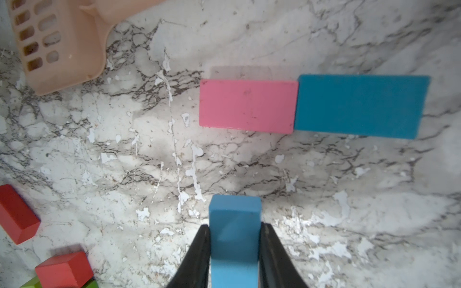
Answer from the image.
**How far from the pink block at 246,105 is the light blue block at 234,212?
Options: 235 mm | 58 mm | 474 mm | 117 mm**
58 mm

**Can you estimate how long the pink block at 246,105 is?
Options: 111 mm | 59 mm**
59 mm

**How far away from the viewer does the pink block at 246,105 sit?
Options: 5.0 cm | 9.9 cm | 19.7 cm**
9.9 cm

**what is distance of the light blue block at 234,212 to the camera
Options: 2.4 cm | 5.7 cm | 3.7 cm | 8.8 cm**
8.8 cm

